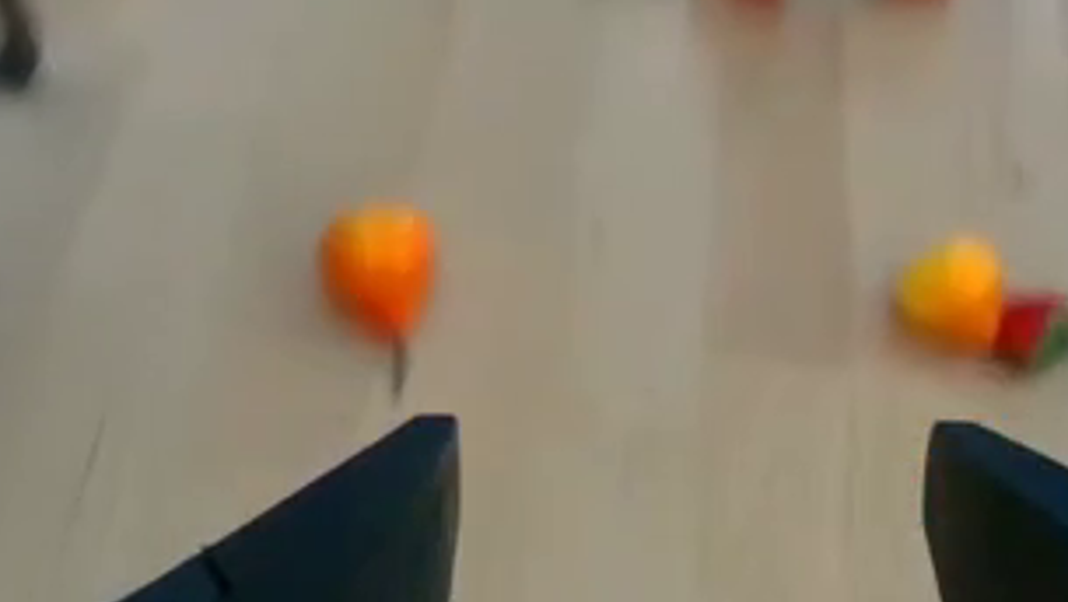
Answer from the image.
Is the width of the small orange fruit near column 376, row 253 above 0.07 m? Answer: no
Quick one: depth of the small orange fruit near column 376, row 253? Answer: 0.309 m
